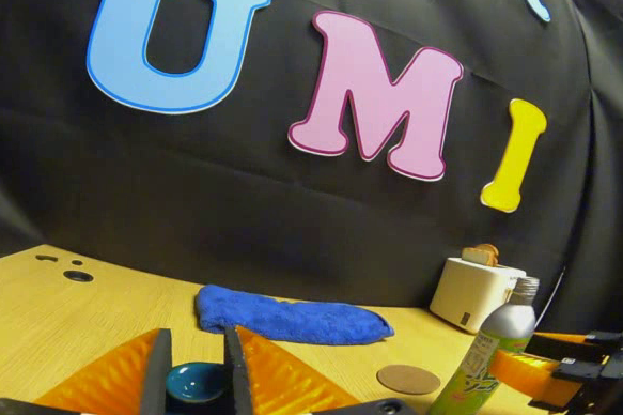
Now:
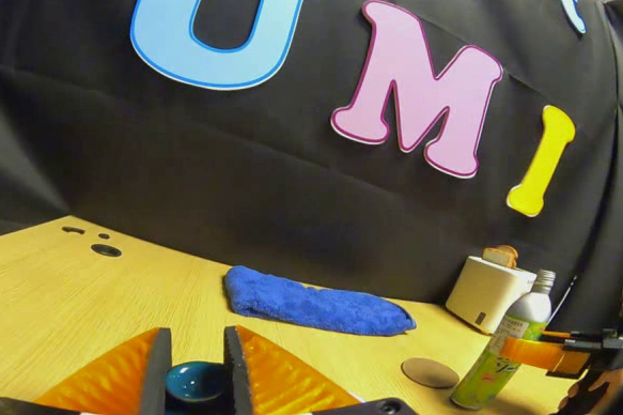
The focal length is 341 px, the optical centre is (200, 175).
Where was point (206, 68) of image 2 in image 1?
[161, 94]
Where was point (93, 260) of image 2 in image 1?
[66, 285]
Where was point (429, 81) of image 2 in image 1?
[386, 88]
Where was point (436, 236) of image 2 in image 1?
[410, 241]
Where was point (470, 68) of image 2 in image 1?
[428, 70]
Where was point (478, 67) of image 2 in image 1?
[436, 69]
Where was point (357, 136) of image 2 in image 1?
[316, 149]
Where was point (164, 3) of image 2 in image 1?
[117, 31]
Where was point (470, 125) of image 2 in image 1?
[433, 128]
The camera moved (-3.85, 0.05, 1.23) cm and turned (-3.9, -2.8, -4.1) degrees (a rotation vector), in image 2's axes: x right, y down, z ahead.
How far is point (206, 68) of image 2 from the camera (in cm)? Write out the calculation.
Same point in image 1: (161, 94)
Lens distortion: too large to triangulate
Depth by eye: about 57.2 cm
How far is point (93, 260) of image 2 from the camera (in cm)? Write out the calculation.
Same point in image 1: (66, 285)
Lens distortion: too large to triangulate
Depth by eye: about 50.0 cm
